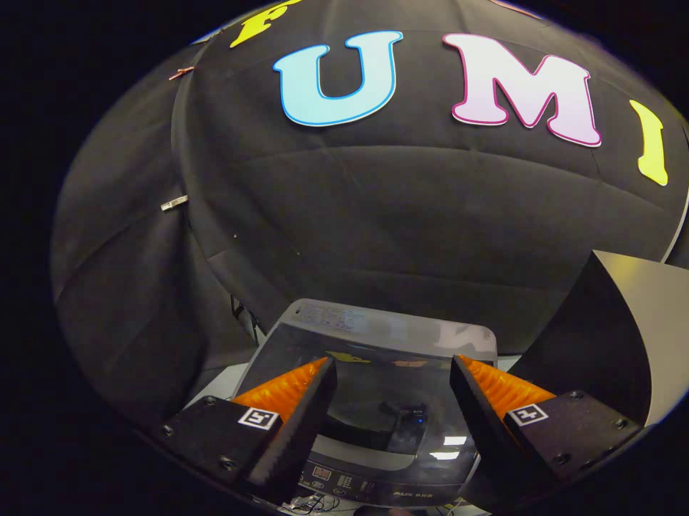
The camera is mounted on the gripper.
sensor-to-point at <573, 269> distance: 38.6 cm.
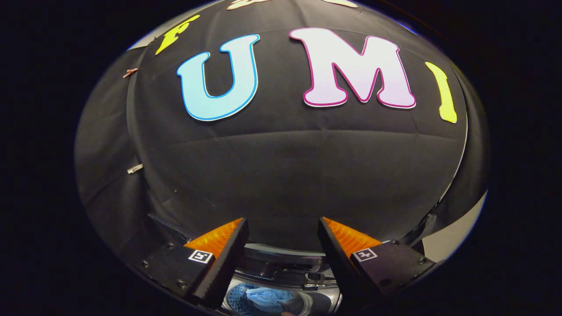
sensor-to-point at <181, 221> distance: 63.1 cm.
